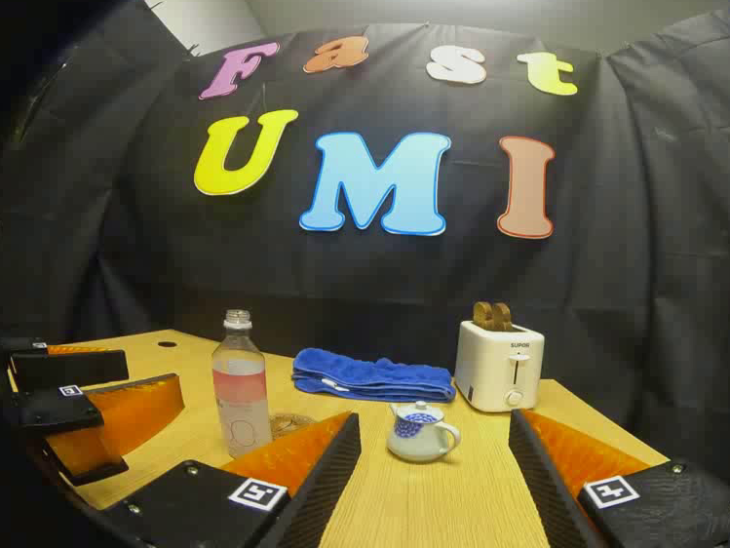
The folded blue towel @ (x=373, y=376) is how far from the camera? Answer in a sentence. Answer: The camera is separated from the folded blue towel @ (x=373, y=376) by 58 cm.
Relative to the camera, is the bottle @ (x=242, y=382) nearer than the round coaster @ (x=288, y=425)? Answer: yep
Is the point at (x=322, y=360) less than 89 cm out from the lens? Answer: yep
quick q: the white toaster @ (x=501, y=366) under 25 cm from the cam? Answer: nope
